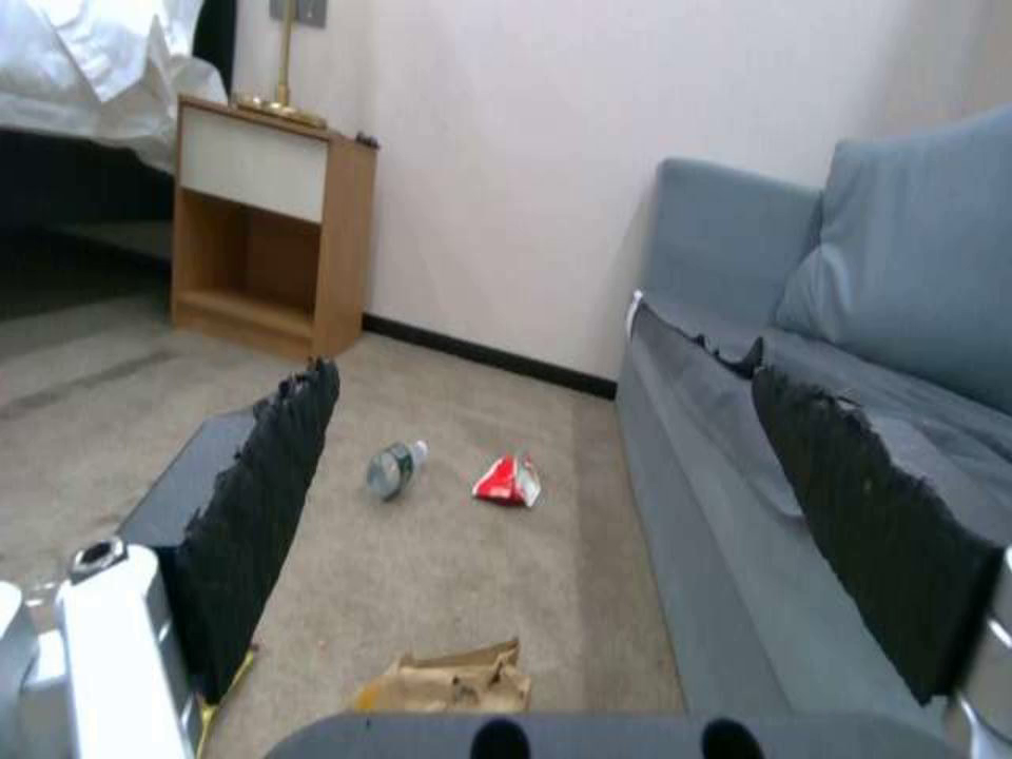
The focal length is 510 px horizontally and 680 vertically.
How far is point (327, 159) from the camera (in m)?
1.223
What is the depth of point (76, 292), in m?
1.373
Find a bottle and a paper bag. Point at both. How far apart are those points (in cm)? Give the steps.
Bottle: at (391, 468), depth ≈ 85.6 cm
Paper bag: at (447, 682), depth ≈ 51.0 cm
Difference across the image ≈ 17.7 cm
Depth difference = 85.6 − 51.0 = 34.6 cm
Distance = √(difference across the image² + depth difference²) = √(17.7² + 34.6²) = 38.9 cm
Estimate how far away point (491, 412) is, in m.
1.341
